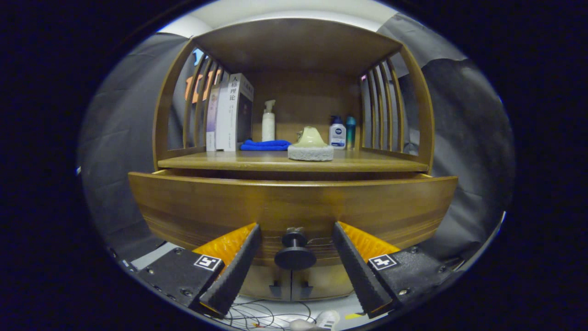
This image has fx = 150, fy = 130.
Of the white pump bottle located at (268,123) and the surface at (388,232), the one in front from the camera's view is the surface at (388,232).
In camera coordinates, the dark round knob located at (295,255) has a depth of 104 mm.
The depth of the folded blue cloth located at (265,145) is 389 mm.
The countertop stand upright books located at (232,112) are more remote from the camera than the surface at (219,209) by 212 mm.
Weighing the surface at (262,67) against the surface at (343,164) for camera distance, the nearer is the surface at (343,164).
